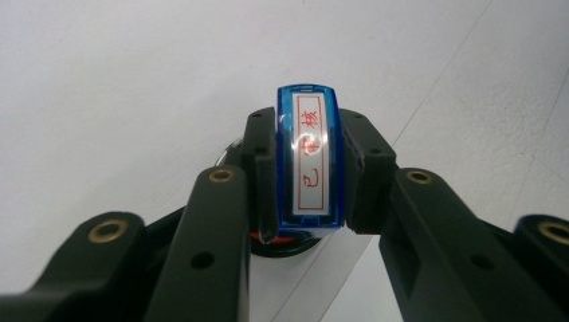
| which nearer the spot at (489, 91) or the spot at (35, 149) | The spot at (35, 149) |
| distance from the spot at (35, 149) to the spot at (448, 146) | 0.249 m |
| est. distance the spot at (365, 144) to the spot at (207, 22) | 0.162 m |
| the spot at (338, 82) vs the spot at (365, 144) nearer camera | The spot at (365, 144) |
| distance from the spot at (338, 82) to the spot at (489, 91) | 0.130 m |
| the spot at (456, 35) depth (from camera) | 0.250 m |
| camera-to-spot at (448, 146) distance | 0.204 m |
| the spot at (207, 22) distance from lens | 0.198 m |
